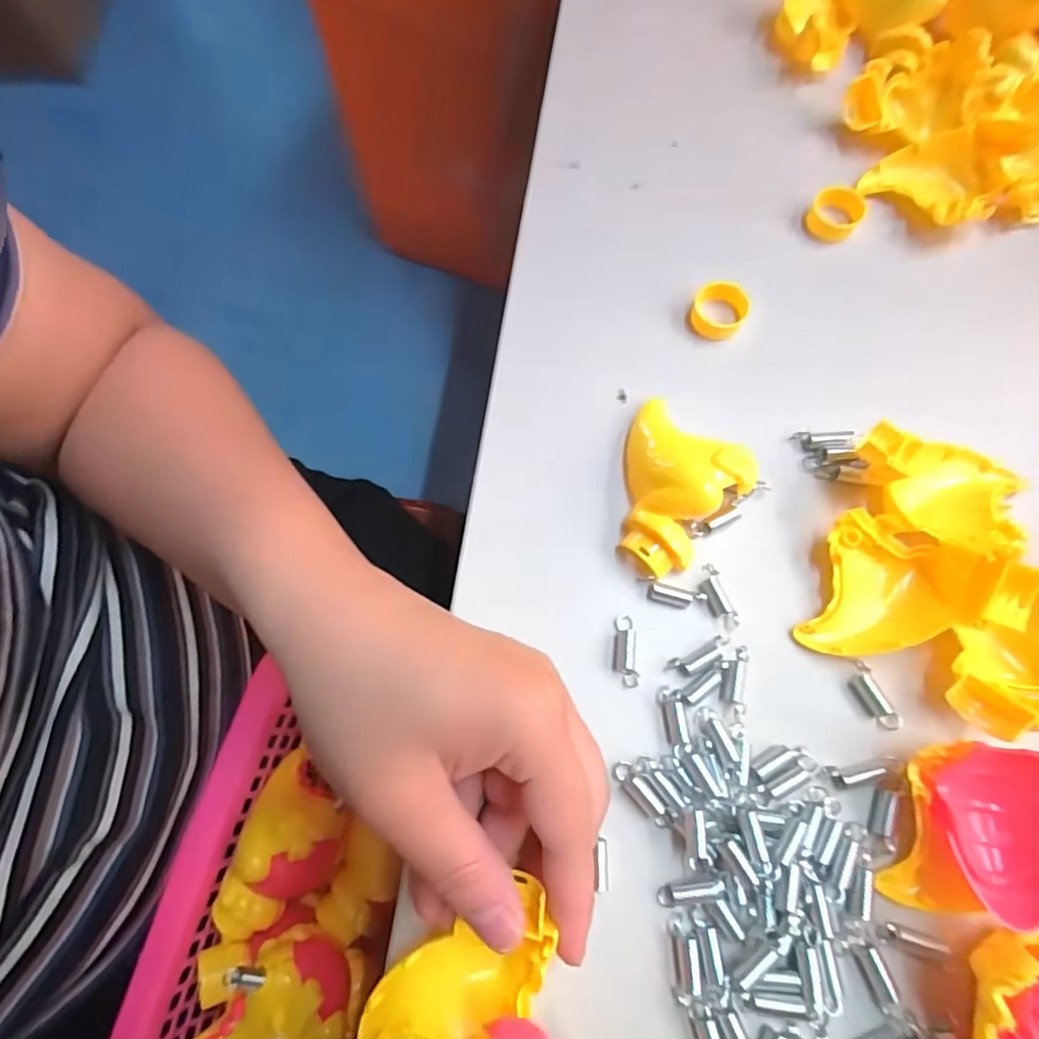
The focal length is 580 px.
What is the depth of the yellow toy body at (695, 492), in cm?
24.0
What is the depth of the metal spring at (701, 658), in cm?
23.0
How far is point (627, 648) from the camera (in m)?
0.227
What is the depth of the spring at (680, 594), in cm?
23.6
